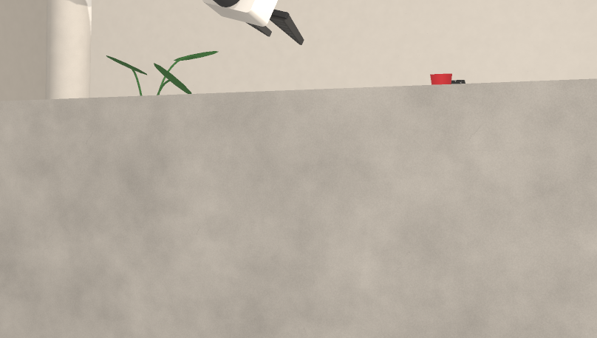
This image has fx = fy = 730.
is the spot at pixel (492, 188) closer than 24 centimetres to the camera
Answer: no
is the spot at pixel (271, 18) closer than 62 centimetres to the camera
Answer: no
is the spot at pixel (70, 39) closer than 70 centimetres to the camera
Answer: no
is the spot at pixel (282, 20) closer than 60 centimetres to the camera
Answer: no
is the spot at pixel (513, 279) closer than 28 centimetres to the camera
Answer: no
